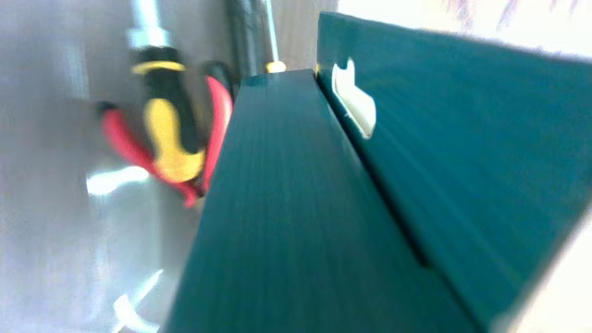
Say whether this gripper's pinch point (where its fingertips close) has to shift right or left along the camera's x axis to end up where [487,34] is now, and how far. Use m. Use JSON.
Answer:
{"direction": "right", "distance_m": 0.112}

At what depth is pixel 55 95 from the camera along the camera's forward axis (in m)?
0.186

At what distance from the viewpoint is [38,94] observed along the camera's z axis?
186 millimetres

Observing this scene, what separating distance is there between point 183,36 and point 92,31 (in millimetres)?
55

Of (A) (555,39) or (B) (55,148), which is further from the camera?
(B) (55,148)

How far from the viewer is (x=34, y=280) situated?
0.216 metres

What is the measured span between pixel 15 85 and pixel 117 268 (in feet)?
0.442

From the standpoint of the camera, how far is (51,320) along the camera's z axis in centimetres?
22.3

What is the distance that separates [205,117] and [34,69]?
0.109m

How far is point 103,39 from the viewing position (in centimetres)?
17.8

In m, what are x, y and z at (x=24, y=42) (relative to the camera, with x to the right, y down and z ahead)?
(-0.165, -0.076, 0.180)

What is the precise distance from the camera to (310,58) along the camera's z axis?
17.8 cm

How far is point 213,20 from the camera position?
0.574ft

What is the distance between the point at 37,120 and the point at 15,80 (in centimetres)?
2.6

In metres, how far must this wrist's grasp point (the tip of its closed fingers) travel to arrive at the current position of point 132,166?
0.151

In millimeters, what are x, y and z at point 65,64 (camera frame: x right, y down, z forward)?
(-143, -63, 182)

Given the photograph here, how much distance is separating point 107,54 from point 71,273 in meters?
0.157

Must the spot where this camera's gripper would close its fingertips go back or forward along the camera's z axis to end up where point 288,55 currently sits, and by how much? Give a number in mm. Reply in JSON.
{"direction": "forward", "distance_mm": 83}

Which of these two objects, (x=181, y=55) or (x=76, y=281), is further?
(x=76, y=281)

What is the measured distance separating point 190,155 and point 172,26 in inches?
3.03

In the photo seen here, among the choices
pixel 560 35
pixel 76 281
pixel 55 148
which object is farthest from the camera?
pixel 76 281

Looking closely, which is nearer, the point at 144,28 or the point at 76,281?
the point at 144,28

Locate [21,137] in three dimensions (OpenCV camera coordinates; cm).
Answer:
(-17.9, -1.9, 19.3)

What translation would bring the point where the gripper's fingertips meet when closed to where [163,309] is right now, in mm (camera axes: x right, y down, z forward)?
(-98, 71, 124)

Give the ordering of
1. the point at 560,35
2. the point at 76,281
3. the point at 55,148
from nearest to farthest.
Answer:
the point at 560,35 < the point at 55,148 < the point at 76,281

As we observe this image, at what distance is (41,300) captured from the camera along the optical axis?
220 mm

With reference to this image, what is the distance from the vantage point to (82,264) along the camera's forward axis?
0.212 m
